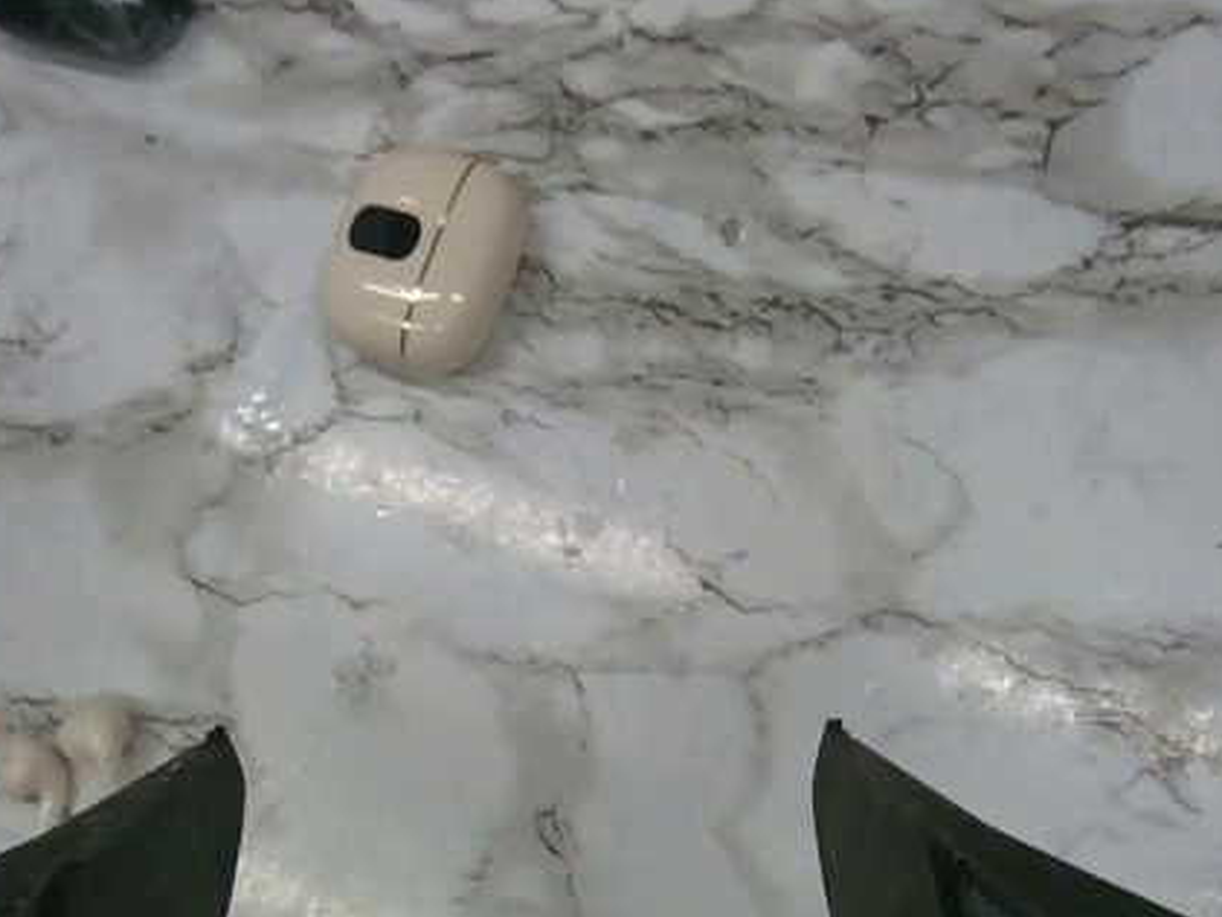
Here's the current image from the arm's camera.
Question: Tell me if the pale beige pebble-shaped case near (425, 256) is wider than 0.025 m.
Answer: yes

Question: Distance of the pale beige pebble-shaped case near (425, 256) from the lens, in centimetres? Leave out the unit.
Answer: 26.7

